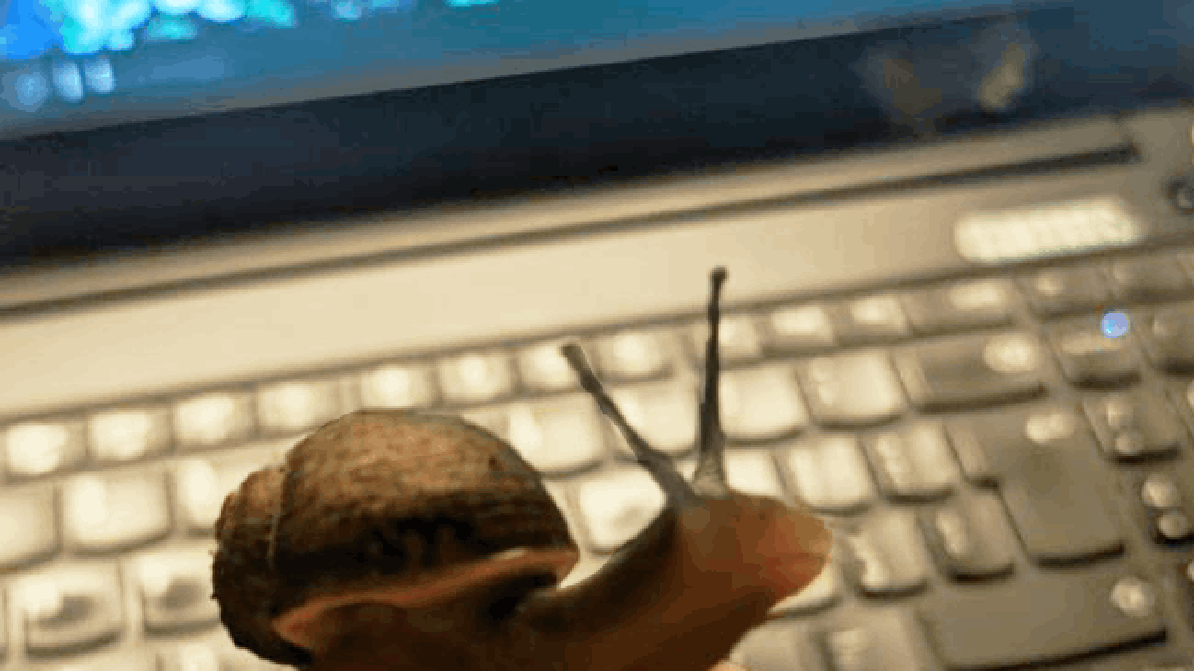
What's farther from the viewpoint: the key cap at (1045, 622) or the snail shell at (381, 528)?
The key cap, I'd say.
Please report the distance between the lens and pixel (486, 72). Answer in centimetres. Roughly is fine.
It's roughly 42 cm from the lens.
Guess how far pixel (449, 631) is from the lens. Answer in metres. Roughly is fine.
About 0.24 m from the camera.
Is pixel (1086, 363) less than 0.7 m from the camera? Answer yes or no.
Yes
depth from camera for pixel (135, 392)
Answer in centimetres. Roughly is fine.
Roughly 39 cm from the viewpoint.
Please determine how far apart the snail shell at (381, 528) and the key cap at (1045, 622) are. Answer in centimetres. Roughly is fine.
Around 15 cm, point to point.
